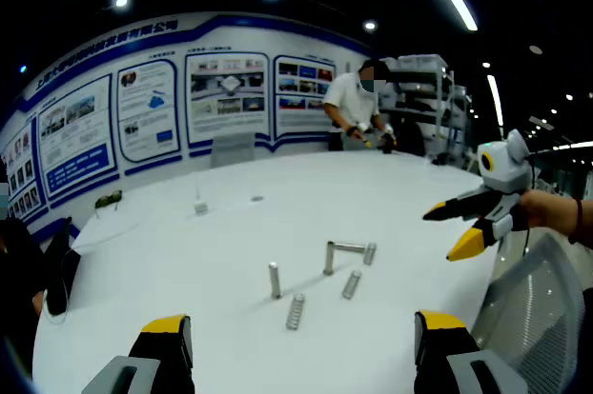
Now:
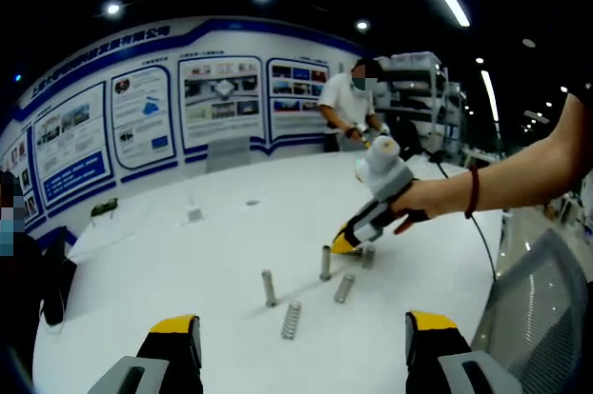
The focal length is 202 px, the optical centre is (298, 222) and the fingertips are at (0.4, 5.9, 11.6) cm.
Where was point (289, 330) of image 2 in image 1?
[293, 321]
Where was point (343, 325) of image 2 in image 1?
[347, 319]
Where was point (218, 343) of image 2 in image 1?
[222, 333]
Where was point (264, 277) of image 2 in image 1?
[270, 270]
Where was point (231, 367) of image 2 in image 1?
[234, 357]
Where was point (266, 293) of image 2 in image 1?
[271, 286]
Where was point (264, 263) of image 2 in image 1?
[268, 256]
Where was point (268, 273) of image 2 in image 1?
[274, 266]
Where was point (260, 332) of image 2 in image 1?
[264, 323]
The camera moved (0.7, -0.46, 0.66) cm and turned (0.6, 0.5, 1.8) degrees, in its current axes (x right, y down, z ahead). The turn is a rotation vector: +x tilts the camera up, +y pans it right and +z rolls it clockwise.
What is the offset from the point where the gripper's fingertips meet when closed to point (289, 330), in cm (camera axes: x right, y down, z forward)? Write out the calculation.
In image 1: (293, 321)
Lens distortion: small
Corrected for the turn = (293, 321) rotated by (-0.6, -0.5, -1.8) degrees = (294, 324)
Parallax in y = 324 − 330 = -6 px, too small to triangulate
Depth by eye ≈ 21.8 cm
Right of the camera ≈ -1.1 cm
Down from the camera ≈ 13.0 cm
Offset = (right, down, depth) − fingertips = (-1.1, 13.0, 21.8) − (0.4, 5.9, 11.6) = (-1.5, 7.1, 10.2) cm
Would closing now pinch that exact spot? no
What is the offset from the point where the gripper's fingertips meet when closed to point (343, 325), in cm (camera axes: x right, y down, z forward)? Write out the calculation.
In image 1: (347, 319)
Lens distortion: too large to triangulate
Depth by eye ≈ 22.4 cm
Right of the camera ≈ 5.6 cm
Down from the camera ≈ 13.0 cm
Offset = (right, down, depth) − fingertips = (5.6, 13.0, 22.4) − (0.4, 5.9, 11.6) = (5.2, 7.1, 10.8) cm
Would closing now pinch that exact spot? no
